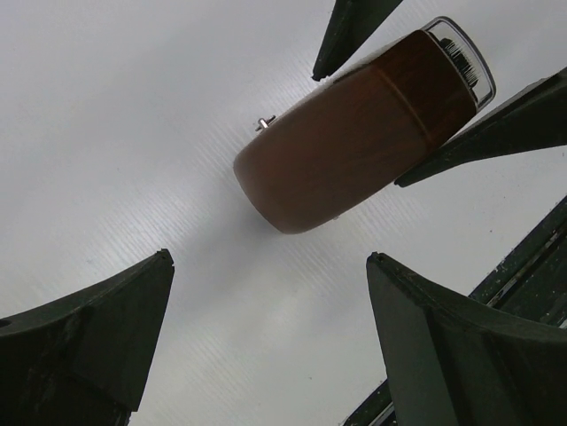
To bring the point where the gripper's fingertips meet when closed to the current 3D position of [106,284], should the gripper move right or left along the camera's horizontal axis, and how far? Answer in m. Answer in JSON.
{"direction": "left", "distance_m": 0.048}

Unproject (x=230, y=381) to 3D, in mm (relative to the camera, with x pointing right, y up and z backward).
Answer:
(-48, -143, -301)

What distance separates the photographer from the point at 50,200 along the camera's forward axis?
27.6cm

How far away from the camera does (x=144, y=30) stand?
28.8 cm

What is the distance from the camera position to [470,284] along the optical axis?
0.345 metres

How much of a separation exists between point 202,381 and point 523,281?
33.4 centimetres

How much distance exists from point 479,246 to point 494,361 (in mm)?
326

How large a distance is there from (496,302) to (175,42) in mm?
396

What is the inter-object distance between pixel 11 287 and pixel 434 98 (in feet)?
1.058

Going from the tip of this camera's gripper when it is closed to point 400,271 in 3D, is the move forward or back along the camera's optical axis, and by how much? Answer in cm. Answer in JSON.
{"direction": "back", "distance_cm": 3.2}

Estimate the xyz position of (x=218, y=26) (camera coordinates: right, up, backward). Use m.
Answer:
(-0.059, 0.166, -0.299)

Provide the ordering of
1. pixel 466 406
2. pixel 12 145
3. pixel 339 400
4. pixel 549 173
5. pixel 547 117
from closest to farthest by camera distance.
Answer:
pixel 466 406 → pixel 547 117 → pixel 12 145 → pixel 339 400 → pixel 549 173

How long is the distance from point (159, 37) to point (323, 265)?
0.243 meters

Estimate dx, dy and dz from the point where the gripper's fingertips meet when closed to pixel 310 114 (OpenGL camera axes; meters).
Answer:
(0.017, 0.062, 0.002)

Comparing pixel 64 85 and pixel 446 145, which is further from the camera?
pixel 64 85

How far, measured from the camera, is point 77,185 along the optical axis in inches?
11.00

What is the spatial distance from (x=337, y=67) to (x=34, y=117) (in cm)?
25.2

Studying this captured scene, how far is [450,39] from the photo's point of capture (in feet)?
0.423

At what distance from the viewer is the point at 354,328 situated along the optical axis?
322 mm

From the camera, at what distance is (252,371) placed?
305mm

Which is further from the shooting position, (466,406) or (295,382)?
(295,382)

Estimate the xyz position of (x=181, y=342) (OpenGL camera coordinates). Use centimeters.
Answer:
(-8.9, -10.6, -29.4)

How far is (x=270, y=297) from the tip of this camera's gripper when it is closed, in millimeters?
167

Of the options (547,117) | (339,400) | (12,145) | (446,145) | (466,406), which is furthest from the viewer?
(339,400)

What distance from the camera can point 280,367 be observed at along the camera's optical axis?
30.9cm

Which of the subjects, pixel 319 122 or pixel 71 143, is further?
pixel 71 143

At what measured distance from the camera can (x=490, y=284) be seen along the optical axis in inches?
13.88
